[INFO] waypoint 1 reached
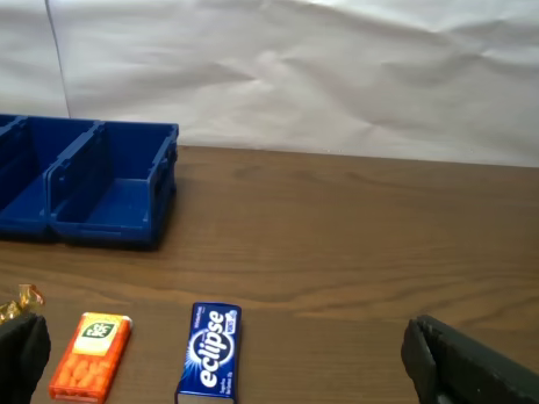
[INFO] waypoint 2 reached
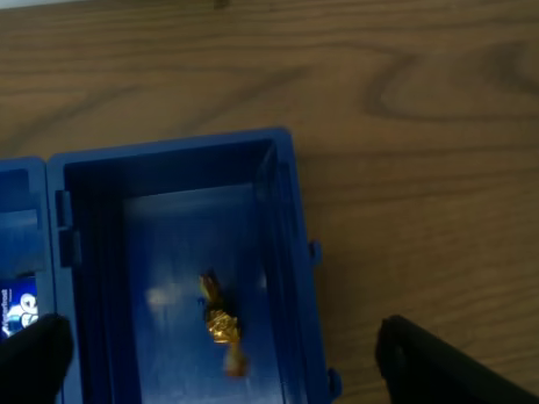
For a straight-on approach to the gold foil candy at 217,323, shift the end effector 9 mm left and 86 mm down.
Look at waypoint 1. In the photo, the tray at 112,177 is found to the left of the gripper.
